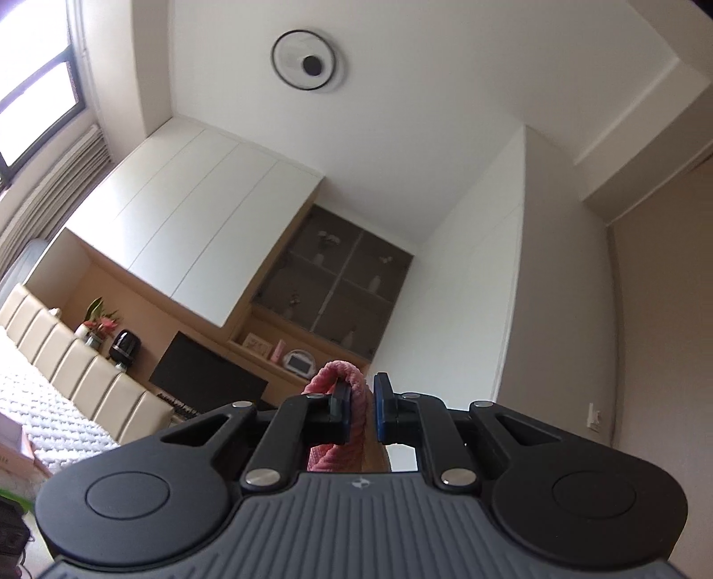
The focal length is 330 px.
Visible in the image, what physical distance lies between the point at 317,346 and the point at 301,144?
1423mm

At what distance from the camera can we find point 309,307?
2410mm

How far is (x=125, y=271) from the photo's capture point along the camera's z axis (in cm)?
170.6

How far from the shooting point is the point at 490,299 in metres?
1.027

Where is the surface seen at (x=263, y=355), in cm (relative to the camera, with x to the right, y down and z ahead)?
(-66.6, 35.1, 215.9)

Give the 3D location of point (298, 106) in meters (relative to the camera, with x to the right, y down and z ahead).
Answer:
(-0.402, -1.252, 1.816)

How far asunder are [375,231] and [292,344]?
3.483 feet

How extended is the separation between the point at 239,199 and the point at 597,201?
215.8 centimetres

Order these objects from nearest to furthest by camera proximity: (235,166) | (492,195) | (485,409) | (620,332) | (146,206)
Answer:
(485,409) < (620,332) < (492,195) < (146,206) < (235,166)

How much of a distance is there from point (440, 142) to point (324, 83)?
75.9cm

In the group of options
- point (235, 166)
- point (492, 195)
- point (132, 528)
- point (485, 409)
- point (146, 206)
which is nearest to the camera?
point (132, 528)

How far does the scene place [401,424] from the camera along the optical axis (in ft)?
0.287

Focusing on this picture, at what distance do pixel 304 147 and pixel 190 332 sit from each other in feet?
4.914

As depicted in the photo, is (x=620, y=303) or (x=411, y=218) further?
(x=411, y=218)

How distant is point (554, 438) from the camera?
2.51 inches

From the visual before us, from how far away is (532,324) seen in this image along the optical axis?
2.886ft

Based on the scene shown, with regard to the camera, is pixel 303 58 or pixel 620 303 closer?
pixel 620 303

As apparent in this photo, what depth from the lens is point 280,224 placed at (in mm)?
2103

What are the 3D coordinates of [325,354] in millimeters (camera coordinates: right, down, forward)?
(-254, 364, 2343)

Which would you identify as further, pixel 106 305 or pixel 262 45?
pixel 106 305

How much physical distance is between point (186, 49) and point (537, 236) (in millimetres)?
2481

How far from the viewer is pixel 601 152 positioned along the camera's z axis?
48.09 inches

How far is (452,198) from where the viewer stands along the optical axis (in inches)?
78.12
